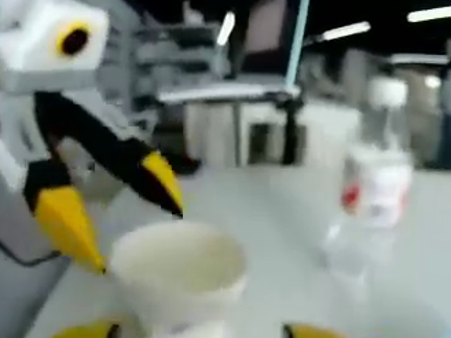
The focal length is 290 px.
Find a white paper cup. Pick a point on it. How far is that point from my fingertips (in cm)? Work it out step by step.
Where the fingertips would meet: pixel (220, 316), depth: about 12.8 cm
White paper cup: pixel (169, 253), depth: about 16.6 cm
Ahead = object depth - fingertip depth = 16.6 - 12.8 = 3.8 cm
Right of the fingertips: about -2.7 cm
Down from the fingertips: about -2.3 cm
Straight-line distance = sqrt(ahead^2 + right^2 + down^2) = sqrt(3.8^2 + (-2.7)^2 + (-2.3)^2) = 5.2 cm
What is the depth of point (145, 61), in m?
4.253
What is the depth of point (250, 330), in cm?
19.4
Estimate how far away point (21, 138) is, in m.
0.146
